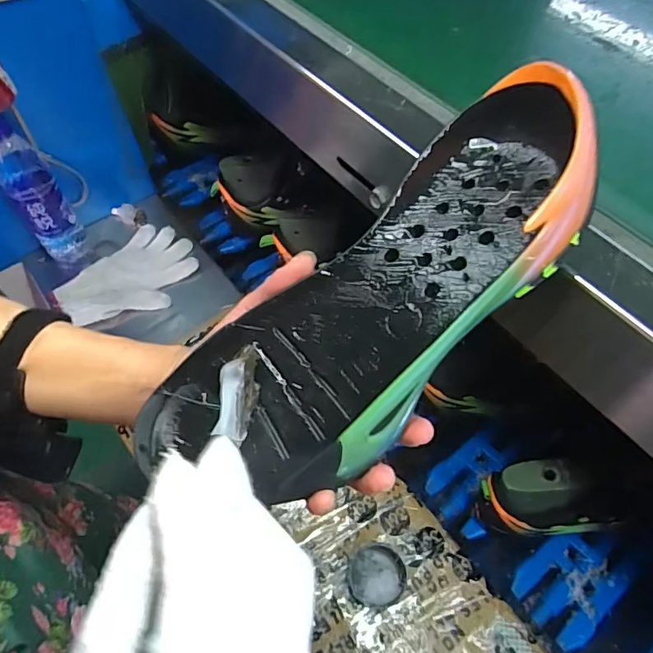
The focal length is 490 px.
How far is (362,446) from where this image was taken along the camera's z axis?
0.234m

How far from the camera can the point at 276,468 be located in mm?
249

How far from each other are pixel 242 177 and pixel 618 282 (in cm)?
58.8

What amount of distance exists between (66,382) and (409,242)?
0.226 m

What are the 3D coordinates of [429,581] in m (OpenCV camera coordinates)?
(0.111, 0.273, 0.525)

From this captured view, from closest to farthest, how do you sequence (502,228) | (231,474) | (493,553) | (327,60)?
(231,474)
(502,228)
(327,60)
(493,553)

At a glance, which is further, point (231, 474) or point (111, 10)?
point (111, 10)

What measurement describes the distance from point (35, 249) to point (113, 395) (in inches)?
22.60

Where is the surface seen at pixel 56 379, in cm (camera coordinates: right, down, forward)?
(-16.9, 3.3, 30.6)

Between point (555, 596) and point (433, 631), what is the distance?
0.498 feet

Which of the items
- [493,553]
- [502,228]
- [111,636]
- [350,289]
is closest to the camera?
[111,636]

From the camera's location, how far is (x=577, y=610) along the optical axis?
544mm

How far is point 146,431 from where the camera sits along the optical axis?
10.35 inches

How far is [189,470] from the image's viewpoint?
0.203m

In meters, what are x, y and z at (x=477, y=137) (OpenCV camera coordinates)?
(0.080, -0.100, 0.259)

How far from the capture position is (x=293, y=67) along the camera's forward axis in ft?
1.240

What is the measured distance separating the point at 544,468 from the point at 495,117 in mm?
372

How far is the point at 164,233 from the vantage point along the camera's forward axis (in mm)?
767

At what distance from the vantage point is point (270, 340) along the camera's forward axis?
281 mm

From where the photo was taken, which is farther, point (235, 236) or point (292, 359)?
point (235, 236)

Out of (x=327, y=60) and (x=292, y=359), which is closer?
(x=292, y=359)

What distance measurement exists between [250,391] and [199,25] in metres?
0.376

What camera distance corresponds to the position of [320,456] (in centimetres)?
22.7
